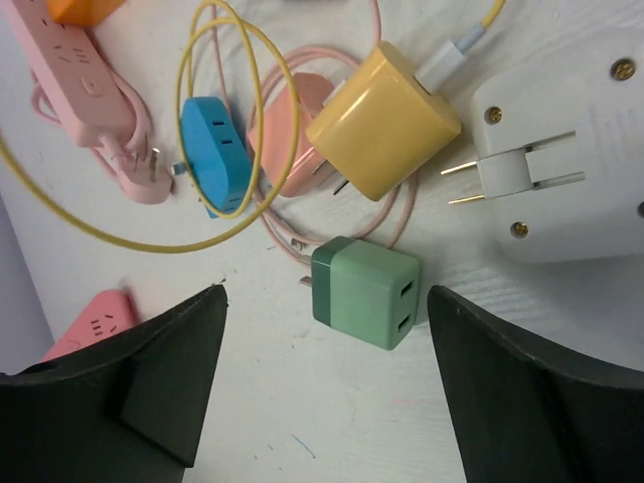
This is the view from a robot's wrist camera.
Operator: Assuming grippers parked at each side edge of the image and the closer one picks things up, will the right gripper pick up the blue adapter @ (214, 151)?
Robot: no
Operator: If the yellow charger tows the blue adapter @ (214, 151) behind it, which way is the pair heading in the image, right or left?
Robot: right
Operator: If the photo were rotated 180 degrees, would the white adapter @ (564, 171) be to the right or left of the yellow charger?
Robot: left
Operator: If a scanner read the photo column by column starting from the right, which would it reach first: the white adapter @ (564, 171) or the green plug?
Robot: the white adapter
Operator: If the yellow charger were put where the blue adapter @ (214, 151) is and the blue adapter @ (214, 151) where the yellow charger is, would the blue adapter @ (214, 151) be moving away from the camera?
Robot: no
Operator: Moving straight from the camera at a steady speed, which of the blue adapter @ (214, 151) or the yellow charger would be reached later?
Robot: the blue adapter
